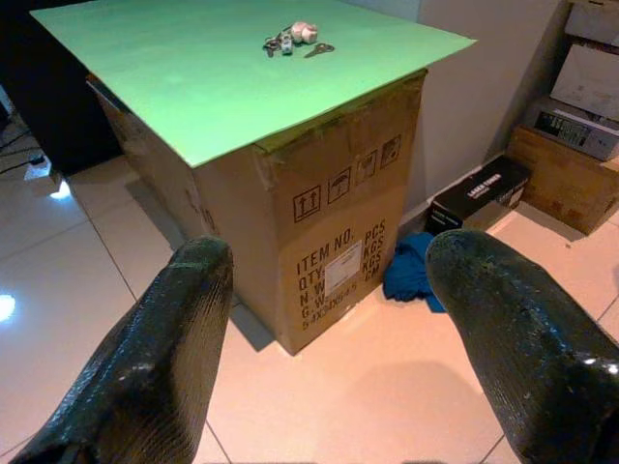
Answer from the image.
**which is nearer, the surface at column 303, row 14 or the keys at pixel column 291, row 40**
keys at pixel column 291, row 40

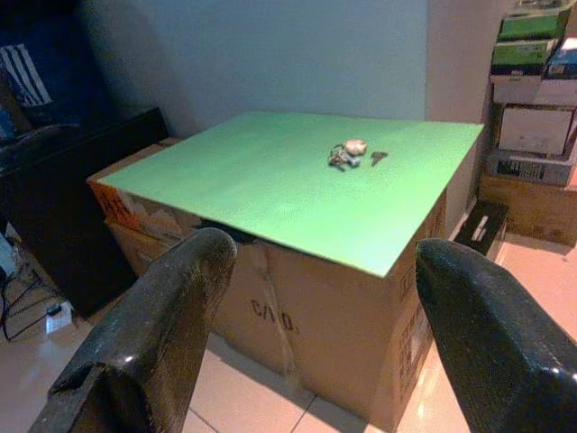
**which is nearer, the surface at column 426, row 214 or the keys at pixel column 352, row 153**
surface at column 426, row 214

